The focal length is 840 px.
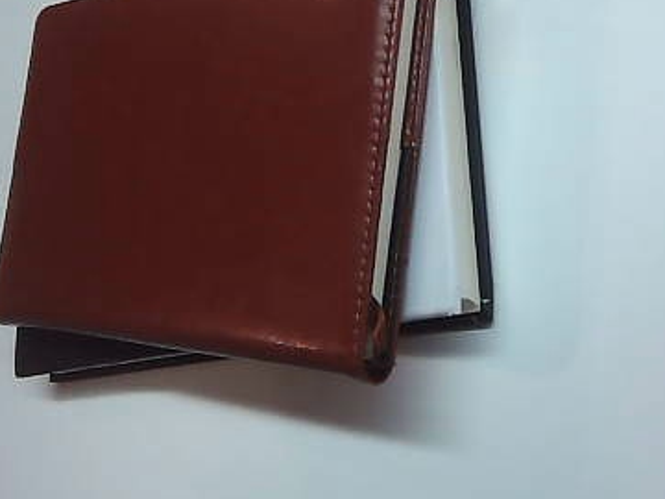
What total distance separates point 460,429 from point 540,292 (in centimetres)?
5.0

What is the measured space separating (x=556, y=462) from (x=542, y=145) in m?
0.095

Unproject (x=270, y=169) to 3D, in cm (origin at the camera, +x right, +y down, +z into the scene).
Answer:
(-2.0, -2.7, 27.6)

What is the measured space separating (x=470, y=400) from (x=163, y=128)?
15.1 centimetres

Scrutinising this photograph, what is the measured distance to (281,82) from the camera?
0.914 ft

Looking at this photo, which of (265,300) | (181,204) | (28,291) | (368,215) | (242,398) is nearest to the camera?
(368,215)

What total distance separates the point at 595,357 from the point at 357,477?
0.309 feet

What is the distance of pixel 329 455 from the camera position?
0.983 ft

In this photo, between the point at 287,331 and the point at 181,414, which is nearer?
the point at 287,331

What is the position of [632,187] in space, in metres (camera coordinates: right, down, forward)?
(0.086, -0.018, 0.243)

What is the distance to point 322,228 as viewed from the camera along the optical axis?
0.844 ft

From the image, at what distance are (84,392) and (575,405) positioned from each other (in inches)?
9.68

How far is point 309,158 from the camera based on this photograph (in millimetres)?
265

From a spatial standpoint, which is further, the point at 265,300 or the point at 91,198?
the point at 91,198

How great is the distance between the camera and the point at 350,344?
0.244 m

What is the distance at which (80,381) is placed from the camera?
0.406 m

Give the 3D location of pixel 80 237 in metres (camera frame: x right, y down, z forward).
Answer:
(-0.104, -0.005, 0.344)

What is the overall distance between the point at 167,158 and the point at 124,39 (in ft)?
0.215

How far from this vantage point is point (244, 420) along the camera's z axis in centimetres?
32.9

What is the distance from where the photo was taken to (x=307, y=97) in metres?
0.270

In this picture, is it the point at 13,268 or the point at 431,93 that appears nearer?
the point at 431,93

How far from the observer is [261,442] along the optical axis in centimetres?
32.1

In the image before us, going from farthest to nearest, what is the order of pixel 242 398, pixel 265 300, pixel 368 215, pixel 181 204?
pixel 242 398 → pixel 181 204 → pixel 265 300 → pixel 368 215
